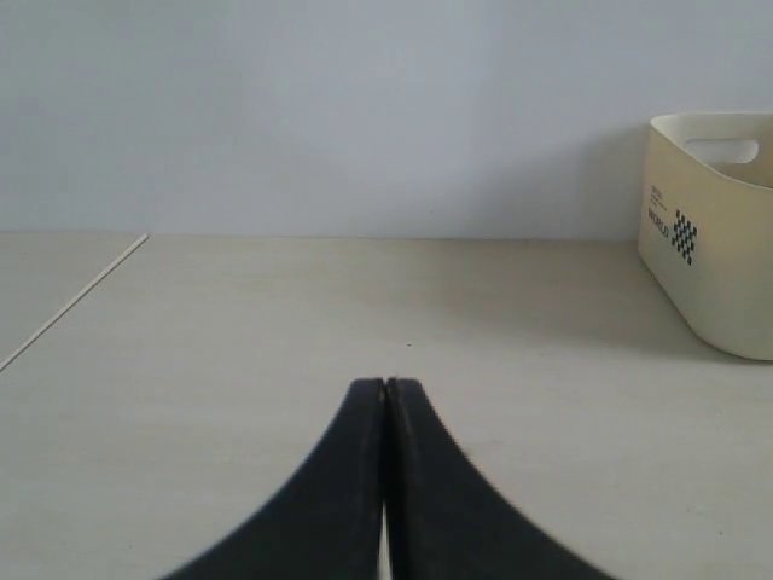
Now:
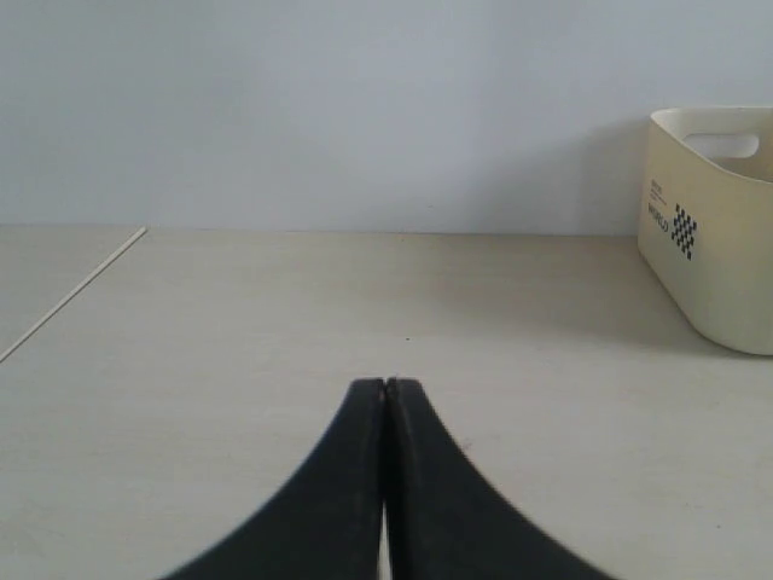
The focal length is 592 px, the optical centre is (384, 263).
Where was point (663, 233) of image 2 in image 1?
[664, 239]
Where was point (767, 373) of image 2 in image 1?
[768, 379]
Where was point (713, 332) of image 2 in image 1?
[714, 338]
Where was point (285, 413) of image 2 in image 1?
[286, 420]
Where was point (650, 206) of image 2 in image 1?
[650, 211]
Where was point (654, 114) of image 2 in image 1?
[653, 119]
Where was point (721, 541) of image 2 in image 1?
[724, 548]
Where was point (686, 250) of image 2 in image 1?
[687, 256]
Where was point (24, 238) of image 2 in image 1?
[25, 245]
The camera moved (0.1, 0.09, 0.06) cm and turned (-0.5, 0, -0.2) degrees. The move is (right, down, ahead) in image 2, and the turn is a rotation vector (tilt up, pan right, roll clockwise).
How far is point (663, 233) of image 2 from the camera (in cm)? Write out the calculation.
Match in image 1: (664, 239)
Lens distortion: small
With the camera's turn undone = (664, 239) rotated by (0.5, 0, 0.2) degrees = (664, 235)
Parallax in y = 235 - 233 = 2 px, too small to triangulate
Depth ≈ 54.7 cm
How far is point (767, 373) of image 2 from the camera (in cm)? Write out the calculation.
Match in image 1: (768, 379)
Lens distortion: small
With the camera's turn undone = (768, 379) rotated by (0.5, 0, 0.2) degrees = (767, 375)
Parallax in y = 375 - 373 = 2 px, too small to triangulate
Depth ≈ 44.6 cm
